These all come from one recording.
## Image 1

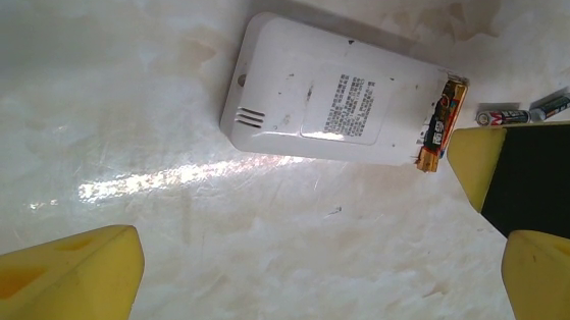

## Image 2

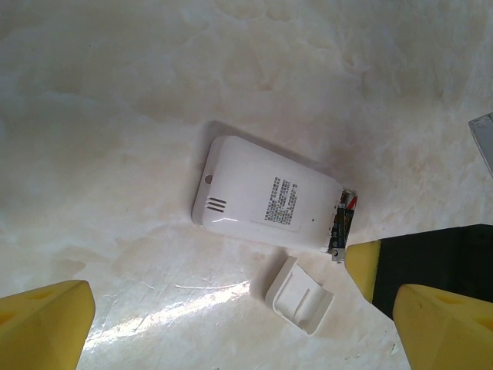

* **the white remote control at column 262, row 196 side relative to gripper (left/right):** right
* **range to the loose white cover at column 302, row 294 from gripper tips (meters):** 0.142
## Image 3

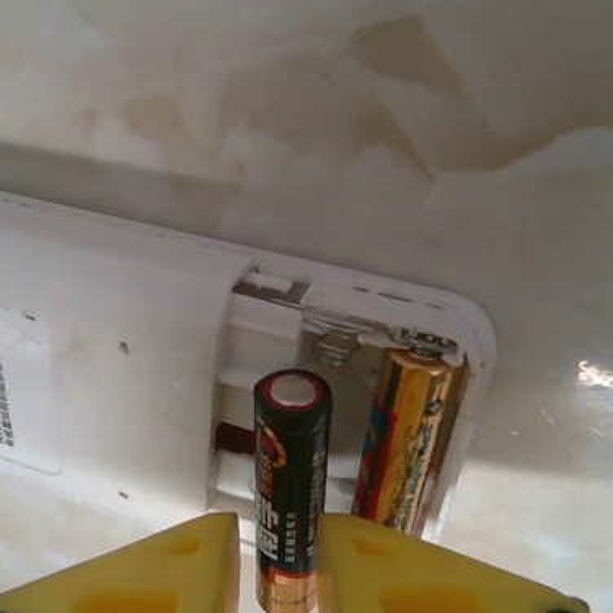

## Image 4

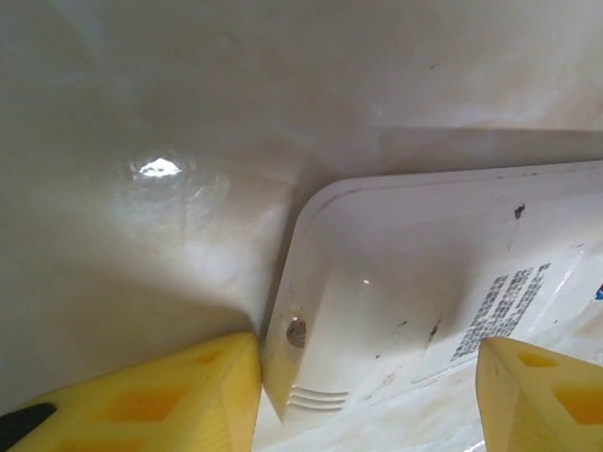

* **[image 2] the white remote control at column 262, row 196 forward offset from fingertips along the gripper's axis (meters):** 0.083
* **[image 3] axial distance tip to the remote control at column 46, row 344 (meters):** 0.015
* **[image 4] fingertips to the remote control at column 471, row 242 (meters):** 0.032
